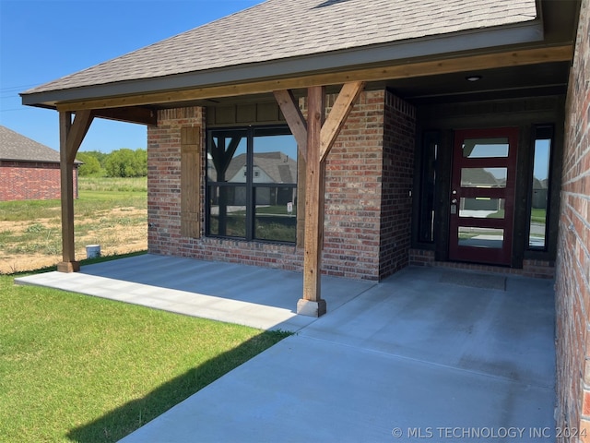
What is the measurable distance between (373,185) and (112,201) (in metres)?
26.7

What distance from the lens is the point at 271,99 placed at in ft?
22.4

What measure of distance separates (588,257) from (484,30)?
107 inches

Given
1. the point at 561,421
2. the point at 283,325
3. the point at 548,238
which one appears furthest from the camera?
the point at 548,238

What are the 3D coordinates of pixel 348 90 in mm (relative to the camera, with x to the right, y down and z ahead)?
(535, -1317, 4395)

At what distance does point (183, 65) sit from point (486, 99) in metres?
4.45

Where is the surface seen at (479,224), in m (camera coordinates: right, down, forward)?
(2.96, 0.05, 6.98)

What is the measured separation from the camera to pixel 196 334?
13.6 feet

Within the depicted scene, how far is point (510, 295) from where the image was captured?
218 inches

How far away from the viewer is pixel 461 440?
2.50m

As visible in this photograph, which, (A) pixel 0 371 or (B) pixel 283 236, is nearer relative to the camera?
(A) pixel 0 371

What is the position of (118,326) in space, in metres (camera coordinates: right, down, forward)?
(-1.77, 1.05, 4.37)

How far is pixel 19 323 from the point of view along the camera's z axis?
4457 mm

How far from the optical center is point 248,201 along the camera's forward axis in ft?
24.5

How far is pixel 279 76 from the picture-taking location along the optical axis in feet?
14.9

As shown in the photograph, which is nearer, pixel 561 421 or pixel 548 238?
pixel 561 421

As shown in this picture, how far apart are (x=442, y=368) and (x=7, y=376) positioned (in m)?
3.33

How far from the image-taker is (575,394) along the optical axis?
1378mm

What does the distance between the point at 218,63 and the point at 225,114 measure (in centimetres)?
275

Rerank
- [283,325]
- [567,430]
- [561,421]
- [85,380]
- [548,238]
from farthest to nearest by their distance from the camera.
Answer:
[548,238], [283,325], [85,380], [561,421], [567,430]

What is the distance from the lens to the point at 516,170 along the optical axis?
6.68 m

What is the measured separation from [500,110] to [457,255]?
235 cm
